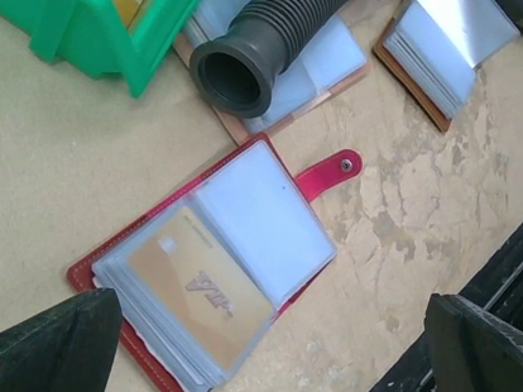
Sliding the camera sideways to centre the tan-orange credit card at [182, 261], which way should it move, right or left? -> left
After a horizontal flip of this frame, like a selfie preview, where would the tan-orange credit card at [182, 261] appear: left or right? -> right
